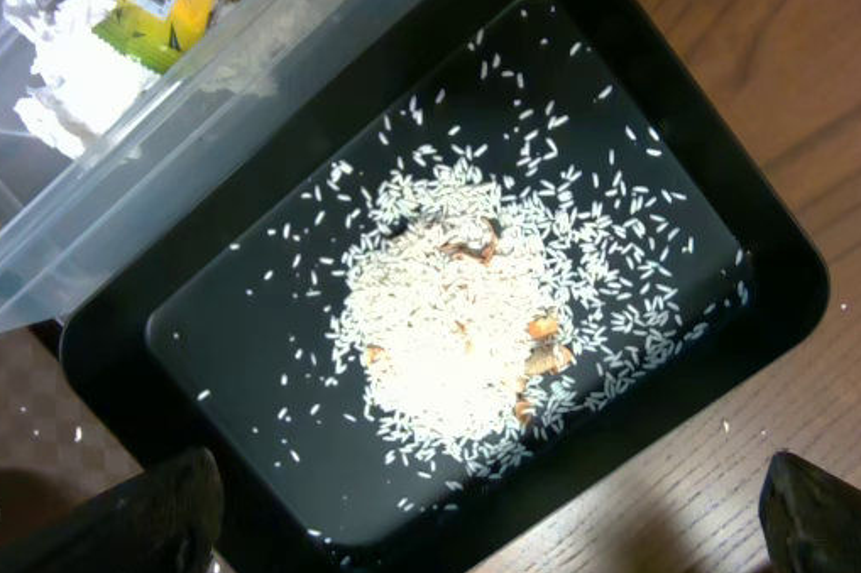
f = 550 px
> How far across, left or right, is the rice seen at 454,318 from the jaws, in millimetres? Just the number. Count right as positive.
-14
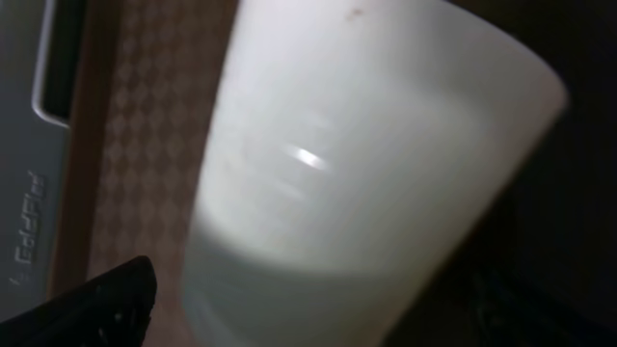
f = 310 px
> How far across, left or right, is the grey dish rack seen at 23,226 from the jaws, in millimetres? Just the number. Positive means right.
-157
